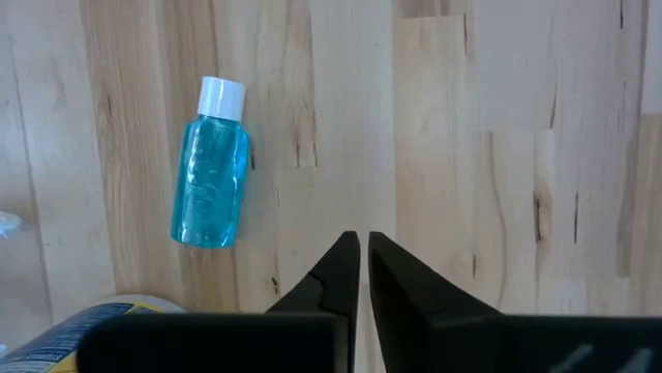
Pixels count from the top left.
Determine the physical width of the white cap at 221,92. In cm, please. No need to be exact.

roughly 2 centimetres

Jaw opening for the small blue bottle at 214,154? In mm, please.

roughly 35 millimetres

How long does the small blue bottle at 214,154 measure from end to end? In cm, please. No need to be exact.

roughly 9 centimetres

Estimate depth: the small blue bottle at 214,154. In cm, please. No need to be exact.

roughly 18 centimetres

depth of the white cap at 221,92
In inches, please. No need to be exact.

roughly 7 inches

